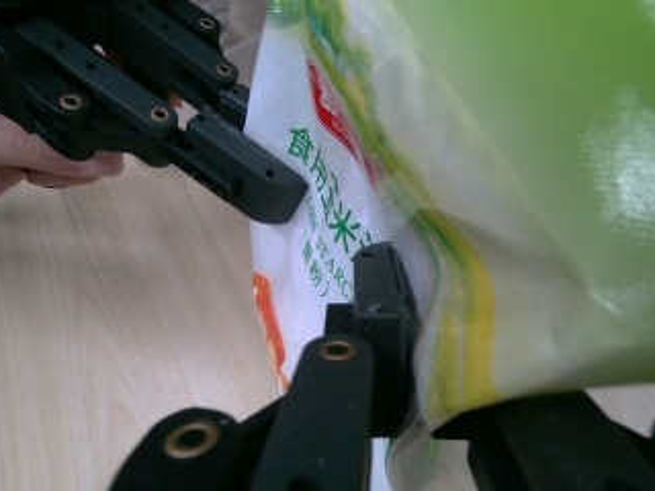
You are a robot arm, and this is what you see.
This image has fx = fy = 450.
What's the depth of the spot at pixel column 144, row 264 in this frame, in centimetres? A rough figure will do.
27 centimetres

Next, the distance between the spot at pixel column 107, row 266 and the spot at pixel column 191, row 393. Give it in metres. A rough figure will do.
0.11 metres

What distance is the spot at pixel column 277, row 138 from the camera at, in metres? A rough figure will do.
0.15 metres

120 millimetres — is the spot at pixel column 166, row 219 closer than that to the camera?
No

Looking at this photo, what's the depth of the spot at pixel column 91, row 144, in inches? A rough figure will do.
6 inches

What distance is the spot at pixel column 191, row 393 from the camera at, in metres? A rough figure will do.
0.22 metres

